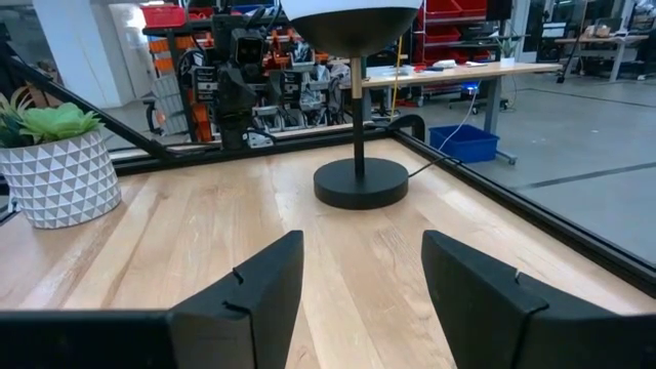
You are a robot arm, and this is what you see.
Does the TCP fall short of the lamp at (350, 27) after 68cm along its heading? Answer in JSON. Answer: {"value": false}
